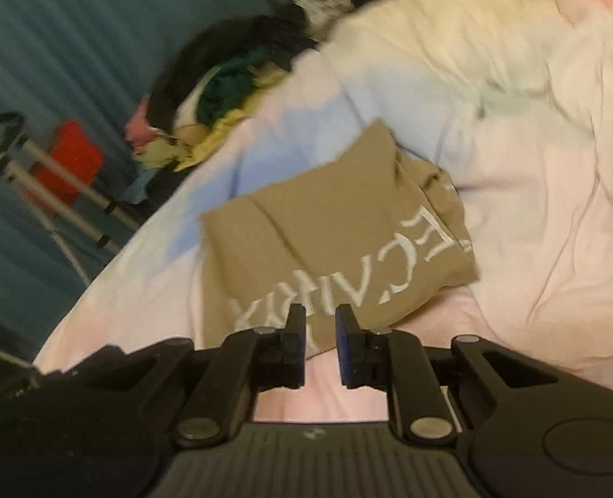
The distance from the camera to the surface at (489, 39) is three hundred seventy-five millimetres.
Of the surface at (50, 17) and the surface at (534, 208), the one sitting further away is the surface at (50, 17).
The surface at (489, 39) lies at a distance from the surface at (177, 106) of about eight hundred forty-four millimetres.
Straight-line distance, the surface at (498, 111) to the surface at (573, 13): one hundred eighty-one millimetres.
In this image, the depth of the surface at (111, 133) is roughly one thousand three hundred twenty-two millimetres.
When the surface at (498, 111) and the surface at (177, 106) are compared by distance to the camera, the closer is the surface at (498, 111).
